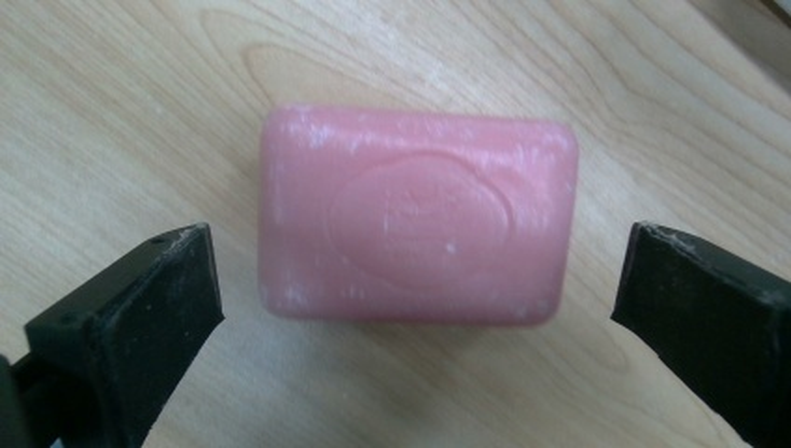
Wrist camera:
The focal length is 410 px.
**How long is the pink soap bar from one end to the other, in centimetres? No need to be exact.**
7 centimetres

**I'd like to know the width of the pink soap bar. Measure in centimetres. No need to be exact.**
5 centimetres

